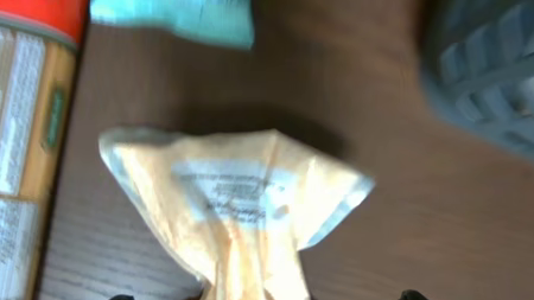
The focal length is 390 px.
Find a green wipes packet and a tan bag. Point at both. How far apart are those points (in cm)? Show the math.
Green wipes packet: at (190, 0), depth: about 19.9 cm
Tan bag: at (242, 197), depth: about 19.1 cm
Difference across the image: about 10.5 cm
Depth difference = 19.9 - 19.1 = 0.8 cm
Total distance = sqrt(difference across the image^2 + depth difference^2) = sqrt(10.5^2 + 0.8^2) = 10.5 cm
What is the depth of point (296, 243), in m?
0.204
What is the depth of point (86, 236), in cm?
21.4
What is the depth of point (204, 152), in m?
0.190
